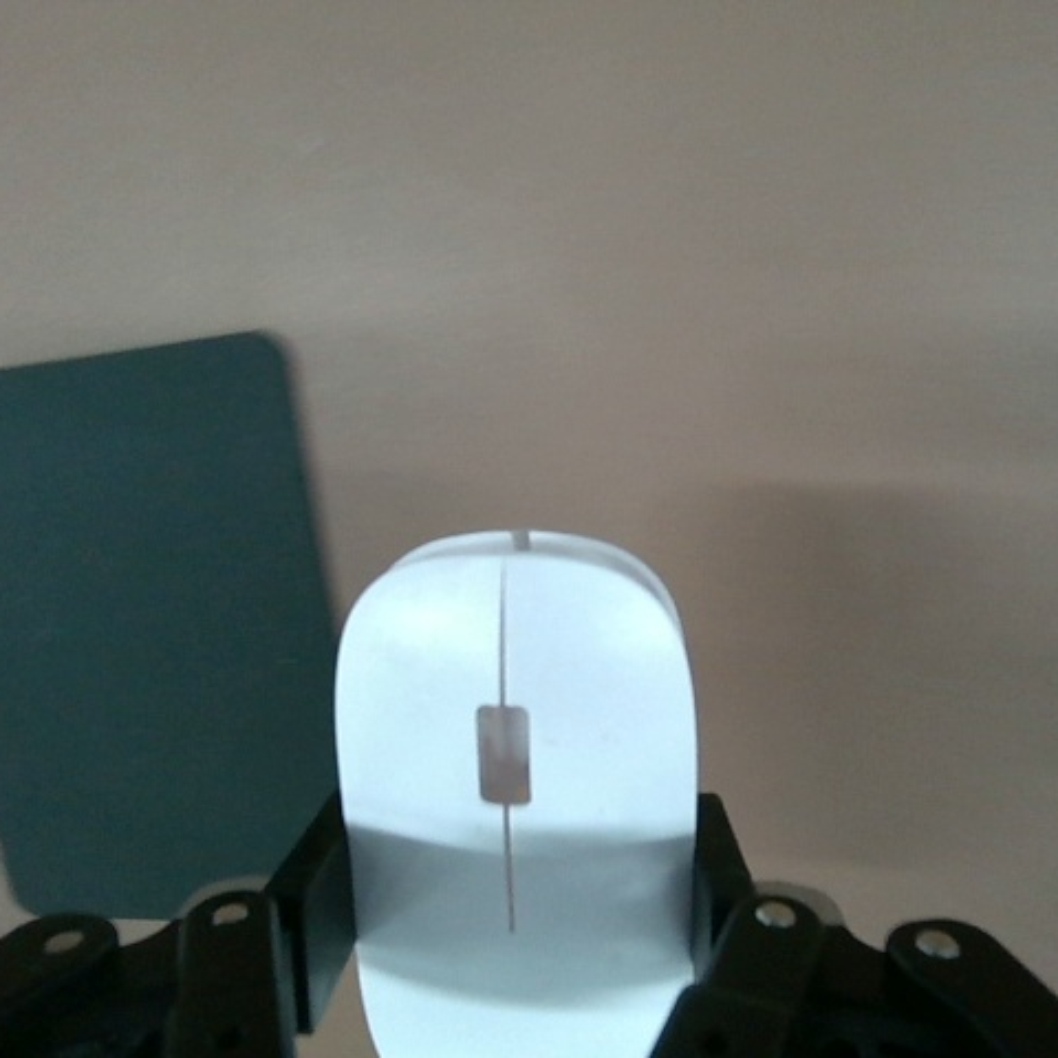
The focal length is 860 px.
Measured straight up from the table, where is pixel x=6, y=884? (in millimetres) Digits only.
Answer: 0
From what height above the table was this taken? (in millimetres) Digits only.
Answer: 243
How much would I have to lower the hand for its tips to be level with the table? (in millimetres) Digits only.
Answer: 101
